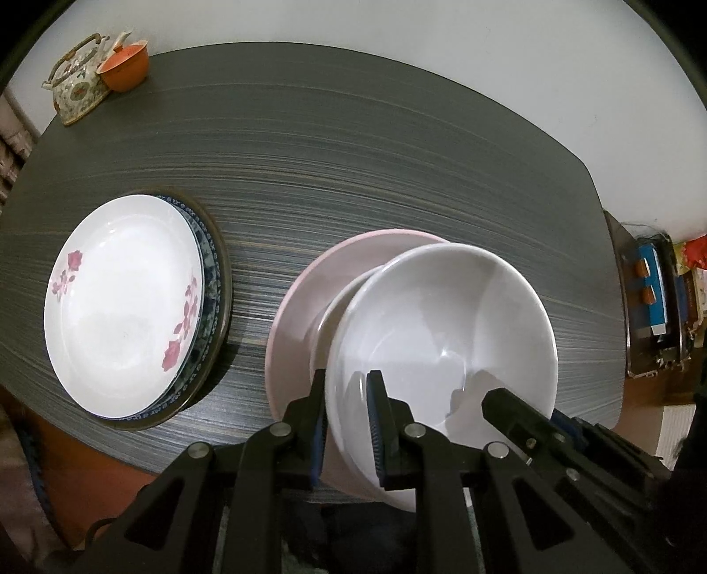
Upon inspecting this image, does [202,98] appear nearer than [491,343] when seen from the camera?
No

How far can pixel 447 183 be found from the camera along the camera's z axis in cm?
23.7

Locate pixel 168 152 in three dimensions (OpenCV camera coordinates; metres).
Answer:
(-0.173, -0.142, 0.187)

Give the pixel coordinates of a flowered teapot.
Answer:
(75, 88)

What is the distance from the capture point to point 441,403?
0.521 ft

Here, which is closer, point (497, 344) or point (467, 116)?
point (497, 344)

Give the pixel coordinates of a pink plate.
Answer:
(300, 309)

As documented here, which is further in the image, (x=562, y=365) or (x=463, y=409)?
(x=562, y=365)

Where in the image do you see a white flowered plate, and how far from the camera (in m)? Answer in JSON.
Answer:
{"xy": [123, 309], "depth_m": 0.148}

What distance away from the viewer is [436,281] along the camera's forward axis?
0.468ft

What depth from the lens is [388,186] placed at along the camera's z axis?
0.221m

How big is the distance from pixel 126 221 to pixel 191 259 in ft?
0.242

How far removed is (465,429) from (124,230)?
10.94 inches

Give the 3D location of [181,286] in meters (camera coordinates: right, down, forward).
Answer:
(-0.110, -0.010, 0.154)

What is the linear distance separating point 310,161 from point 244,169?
57 mm

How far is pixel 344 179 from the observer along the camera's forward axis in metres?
0.214

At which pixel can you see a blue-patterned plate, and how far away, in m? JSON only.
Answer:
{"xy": [212, 265], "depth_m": 0.157}

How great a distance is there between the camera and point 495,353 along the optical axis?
0.497ft

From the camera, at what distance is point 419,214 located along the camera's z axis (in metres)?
0.221

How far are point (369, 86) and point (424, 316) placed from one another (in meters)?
0.283

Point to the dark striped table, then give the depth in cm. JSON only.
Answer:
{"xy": [353, 154], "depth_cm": 22.2}

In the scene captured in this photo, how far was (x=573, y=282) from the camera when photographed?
10.16 inches

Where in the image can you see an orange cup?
(123, 68)
